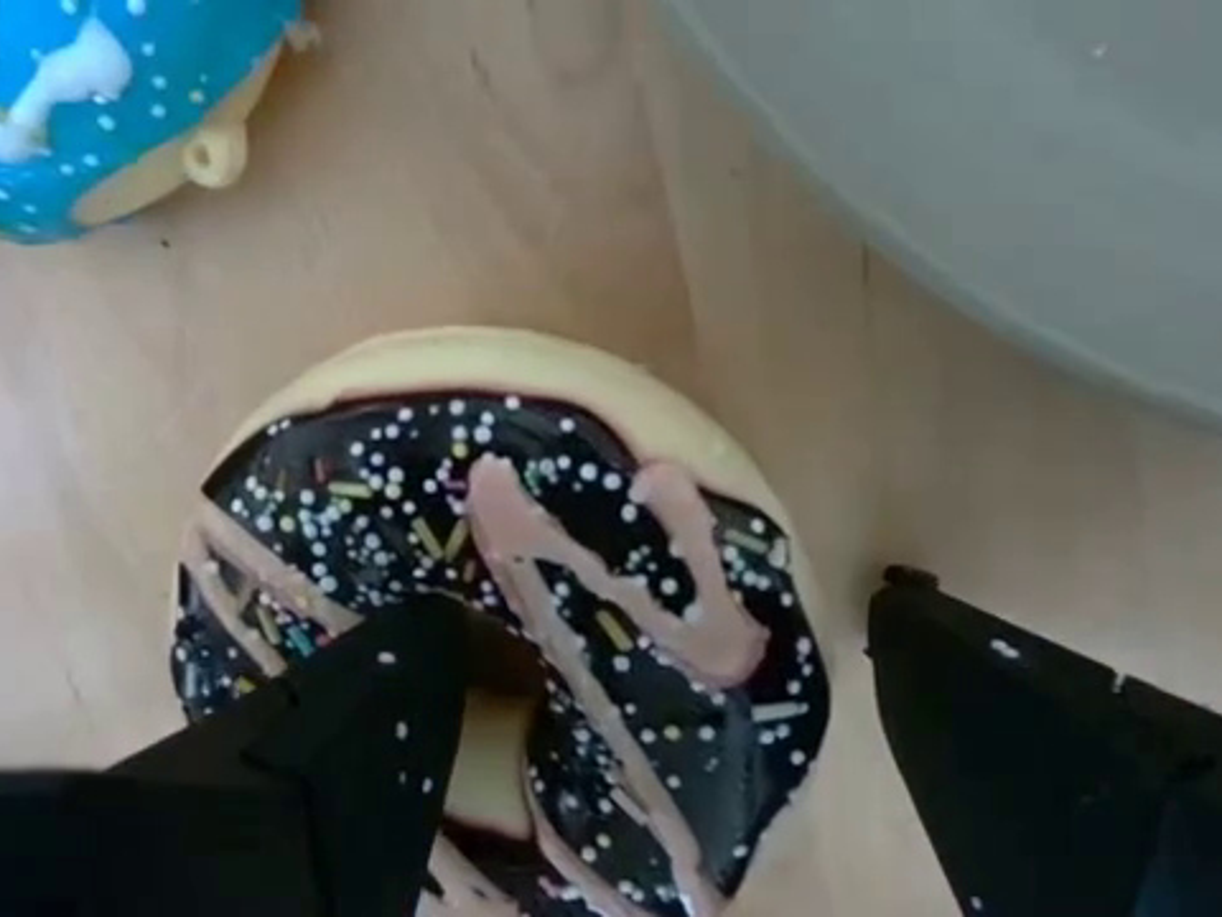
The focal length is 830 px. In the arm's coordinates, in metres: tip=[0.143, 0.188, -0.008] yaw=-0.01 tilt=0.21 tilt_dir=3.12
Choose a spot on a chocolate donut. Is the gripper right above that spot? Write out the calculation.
Chocolate donut: pixel (497, 625)
Where the gripper would land: (669, 603)
Gap right in the picture ≈ -0.016 m
Gap up in the picture ≈ 0.007 m (as if seen from straight overhead; perspective puts the point's pixel below the landing spot)
Picture right, in the arm's axes = (cos(yaw), sin(yaw)) = (cos(-0.01), sin(-0.01)) = (1.000, -0.010)
Picture up, in the arm's axes = (-sin(yaw), cos(yaw)) = (0.010, 1.000)
Move = gap right × picture right + gap up × picture up = -0.016 × (1.000, -0.010) + 0.007 × (0.010, 1.000) = (-0.016, 0.007) m
Target = tip + move = (0.143, 0.188) + (-0.016, 0.007) = (0.127, 0.195) m
Length of the move = √((-0.016)² + 0.007²) = 0.017 m
Lined up (within 0.02 m)? 0.017 < 0.02, so yes
